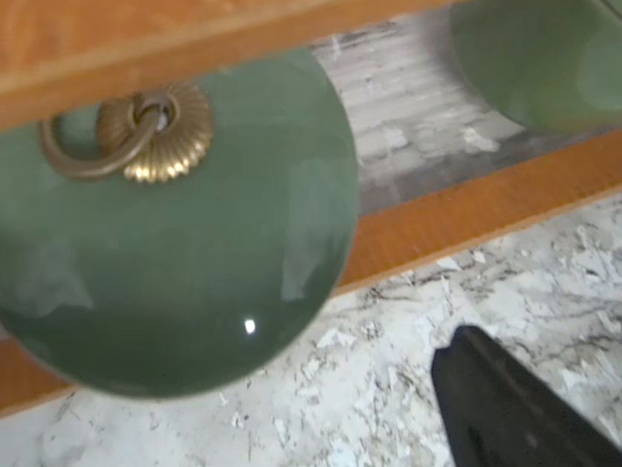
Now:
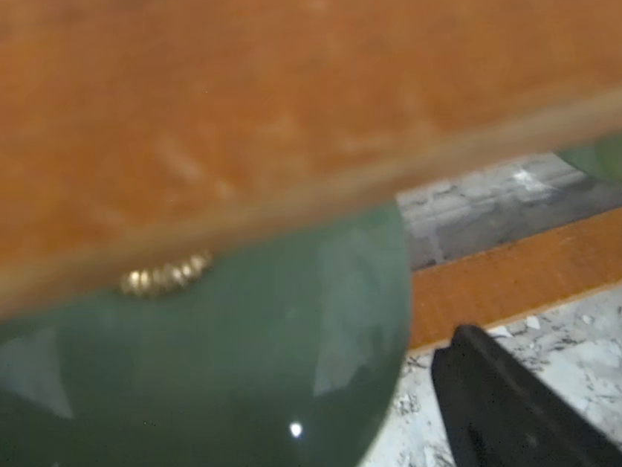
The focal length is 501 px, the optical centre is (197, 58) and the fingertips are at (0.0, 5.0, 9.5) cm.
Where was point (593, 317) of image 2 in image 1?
[530, 251]
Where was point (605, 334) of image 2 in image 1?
[540, 264]
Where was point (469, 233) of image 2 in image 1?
[423, 181]
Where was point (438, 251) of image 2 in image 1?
[396, 195]
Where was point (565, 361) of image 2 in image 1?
[507, 289]
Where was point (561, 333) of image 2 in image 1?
[503, 265]
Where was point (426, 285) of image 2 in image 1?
[384, 222]
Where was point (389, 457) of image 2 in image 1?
[357, 376]
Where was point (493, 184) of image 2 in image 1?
[444, 139]
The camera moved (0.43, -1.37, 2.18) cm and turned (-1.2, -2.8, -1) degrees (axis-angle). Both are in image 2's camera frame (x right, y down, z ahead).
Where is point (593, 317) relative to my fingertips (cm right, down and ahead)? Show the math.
Same point in image 1: (530, 251)
Lens distortion: small
Corrected for the turn = (530, 251) rotated by (1.2, 2.8, 1) degrees = (560, 252)
Disparity in y = 252 - 317 = -65 px
Pixels from centre = 252 - 58 = 194 px
Depth = (focal length · move down - pixels from centre · move ahead) / disparity = (501 · (-1.37) - 194 · 2.18) / (-65) = (-686.37 - 422.92) / (-65) = -1109.29 / (-65) = 17.1 cm
Right of the camera ≈ 13.6 cm
Down from the camera ≈ 8.3 cm
Offset = (right, down, depth) - fingertips = (13.6, 8.3, 17.1) - (0.0, 5.0, 9.5) = (13.6, 3.3, 7.6) cm
Is that point where the fingertips would close? no
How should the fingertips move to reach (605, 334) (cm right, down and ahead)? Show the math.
Same point in image 1: (540, 264)
Lens distortion: small
Corrected for the turn = (540, 264) rotated by (1.2, 2.8, 1) degrees = (570, 265)
Disparity in y = 265 - 334 = -69 px
Pixels from centre = 265 - 58 = 207 px
Depth = (focal length · move down - pixels from centre · move ahead) / disparity = (501 · (-1.37) - 207 · 2.18) / (-69) = (-686.37 - 451.26) / (-69) = -1137.63 / (-69) = 16.5 cm
Right of the camera ≈ 13.5 cm
Down from the camera ≈ 8.5 cm
Offset = (right, down, depth) - fingertips = (13.5, 8.5, 16.5) - (0.0, 5.0, 9.5) = (13.5, 3.5, 7.0) cm
Is that point where the fingertips would close? no
